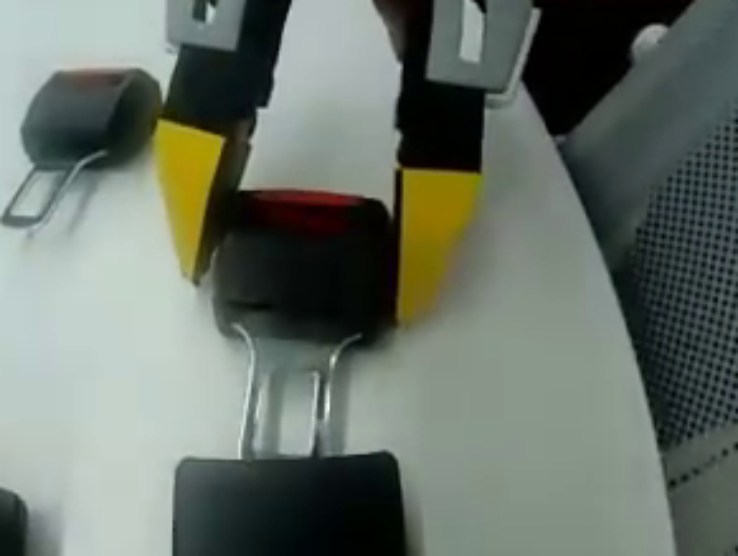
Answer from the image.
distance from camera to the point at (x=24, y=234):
0.164 metres
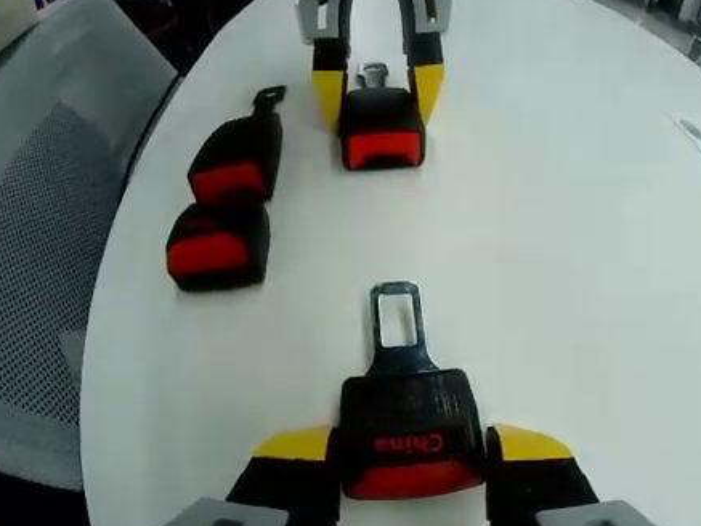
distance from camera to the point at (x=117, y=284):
0.183 metres
